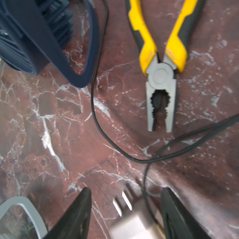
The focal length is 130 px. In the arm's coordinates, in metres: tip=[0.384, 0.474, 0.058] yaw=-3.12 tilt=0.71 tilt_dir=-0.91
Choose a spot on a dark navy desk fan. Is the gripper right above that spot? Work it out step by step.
Dark navy desk fan: at (30, 31)
Spot straight below the gripper: (145, 177)
Error right in the picture ≈ -0.065 m
Error up in the picture ≈ 0.112 m
Picture right, in the arm's axes = (cos(yaw), sin(yaw)) = (cos(-3.12), sin(-3.12)) = (-1.000, -0.022)
Picture up, in the arm's axes = (-sin(yaw), cos(yaw)) = (0.022, -1.000)
Move = error right * picture right + error up * picture up = -0.065 * (-1.000, -0.022) + 0.112 * (0.022, -1.000) = (0.067, -0.111) m
New position = tip + move = (0.384, 0.474) + (0.067, -0.111) = (0.451, 0.363) m
Length of the move = sqrt(0.067^2 + (-0.111)^2) = 0.130 m
Lined up (within 0.02 m)? 0.130 >= 0.02, so no
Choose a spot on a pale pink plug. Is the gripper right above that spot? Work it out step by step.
Pale pink plug: at (134, 219)
Spot straight below the gripper: (145, 177)
Error right in the picture ≈ -0.014 m
Error up in the picture ≈ -0.042 m
Picture right, in the arm's axes = (cos(yaw), sin(yaw)) = (cos(-3.12), sin(-3.12)) = (-1.000, -0.022)
Picture up, in the arm's axes = (-sin(yaw), cos(yaw)) = (0.022, -1.000)
Move = error right * picture right + error up * picture up = -0.014 * (-1.000, -0.022) + (-0.042) * (0.022, -1.000) = (0.013, 0.042) m
New position = tip + move = (0.384, 0.474) + (0.013, 0.042) = (0.397, 0.516) m
Length of the move = sqrt(0.013^2 + 0.042^2) = 0.044 m
Lined up (within 0.02 m)? 0.044 >= 0.02, so no
